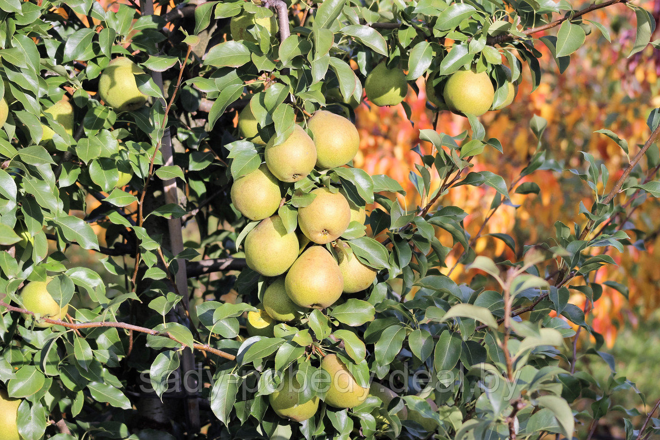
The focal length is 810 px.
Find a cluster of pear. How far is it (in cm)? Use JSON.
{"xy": [294, 259], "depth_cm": 103.4}
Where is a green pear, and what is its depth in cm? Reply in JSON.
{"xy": [314, 279], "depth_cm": 98.5}
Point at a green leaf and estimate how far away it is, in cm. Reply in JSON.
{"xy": [471, 314], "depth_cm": 82.4}
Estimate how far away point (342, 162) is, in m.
1.03
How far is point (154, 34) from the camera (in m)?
1.16
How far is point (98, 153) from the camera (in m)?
1.08
